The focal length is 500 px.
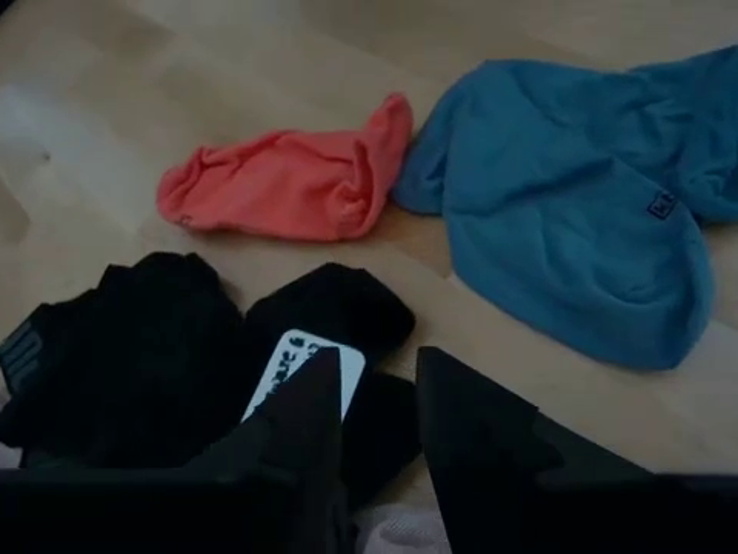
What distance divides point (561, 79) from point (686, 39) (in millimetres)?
57

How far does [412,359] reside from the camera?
0.216 m

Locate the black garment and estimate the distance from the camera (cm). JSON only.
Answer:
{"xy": [166, 362], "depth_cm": 20.7}

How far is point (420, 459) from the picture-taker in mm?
196

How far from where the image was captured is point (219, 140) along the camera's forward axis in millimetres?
308

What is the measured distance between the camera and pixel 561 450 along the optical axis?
2.51 inches

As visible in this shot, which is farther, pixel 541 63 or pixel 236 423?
pixel 541 63

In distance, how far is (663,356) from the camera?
0.589 feet

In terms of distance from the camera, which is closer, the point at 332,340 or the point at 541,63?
the point at 332,340

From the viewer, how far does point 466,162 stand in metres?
0.228

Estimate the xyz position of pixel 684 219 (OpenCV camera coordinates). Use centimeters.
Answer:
(11.8, -2.2, 19.4)

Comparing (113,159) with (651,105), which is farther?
(113,159)

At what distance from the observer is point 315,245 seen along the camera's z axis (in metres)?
0.255

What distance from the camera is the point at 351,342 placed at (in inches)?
7.87

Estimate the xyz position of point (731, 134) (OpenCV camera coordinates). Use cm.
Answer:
(13.7, -5.4, 19.9)

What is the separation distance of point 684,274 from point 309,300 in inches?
5.58

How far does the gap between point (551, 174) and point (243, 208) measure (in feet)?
0.495

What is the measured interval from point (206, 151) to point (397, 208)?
0.404 feet
